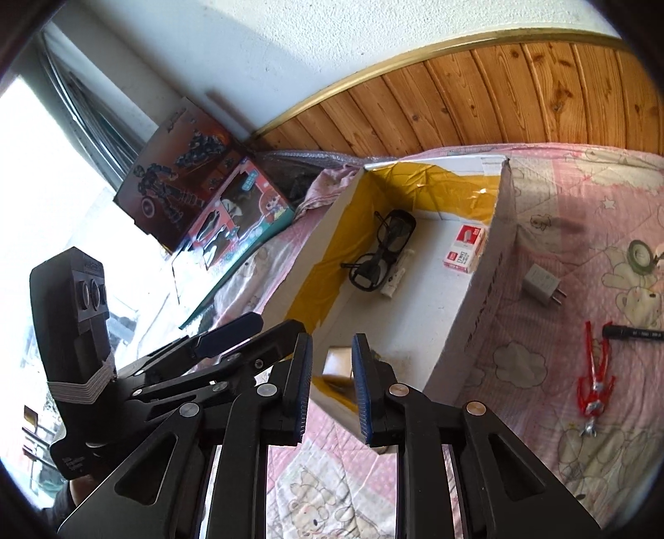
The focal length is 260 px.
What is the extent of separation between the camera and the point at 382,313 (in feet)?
1.14

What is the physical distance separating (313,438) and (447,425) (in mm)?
289

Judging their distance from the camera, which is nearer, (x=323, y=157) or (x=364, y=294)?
(x=364, y=294)

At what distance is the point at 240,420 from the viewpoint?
0.06 m

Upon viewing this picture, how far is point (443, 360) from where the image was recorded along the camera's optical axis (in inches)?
6.06

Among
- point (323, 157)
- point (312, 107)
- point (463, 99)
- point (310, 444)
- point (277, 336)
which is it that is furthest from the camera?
point (323, 157)

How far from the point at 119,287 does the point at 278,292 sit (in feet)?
9.74

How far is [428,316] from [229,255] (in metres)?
0.51

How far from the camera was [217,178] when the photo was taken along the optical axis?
0.72 meters

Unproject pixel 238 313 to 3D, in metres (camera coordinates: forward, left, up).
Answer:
(0.558, 0.208, -0.088)

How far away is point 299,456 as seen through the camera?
0.28 meters

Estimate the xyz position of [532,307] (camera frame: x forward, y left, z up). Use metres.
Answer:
(0.220, -0.229, -0.037)

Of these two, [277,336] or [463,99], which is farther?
[463,99]

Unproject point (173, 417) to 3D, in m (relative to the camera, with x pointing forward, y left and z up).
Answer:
(0.061, 0.049, -0.045)

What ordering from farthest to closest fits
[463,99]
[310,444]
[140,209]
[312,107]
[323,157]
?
1. [140,209]
2. [323,157]
3. [312,107]
4. [463,99]
5. [310,444]

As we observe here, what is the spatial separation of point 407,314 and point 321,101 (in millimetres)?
494

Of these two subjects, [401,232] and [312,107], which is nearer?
[401,232]

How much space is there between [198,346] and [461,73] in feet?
1.70

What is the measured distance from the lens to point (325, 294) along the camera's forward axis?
1.227ft

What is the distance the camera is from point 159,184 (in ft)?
2.20

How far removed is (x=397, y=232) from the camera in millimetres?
379

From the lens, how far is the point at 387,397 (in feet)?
0.25

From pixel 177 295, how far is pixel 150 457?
78.2 cm
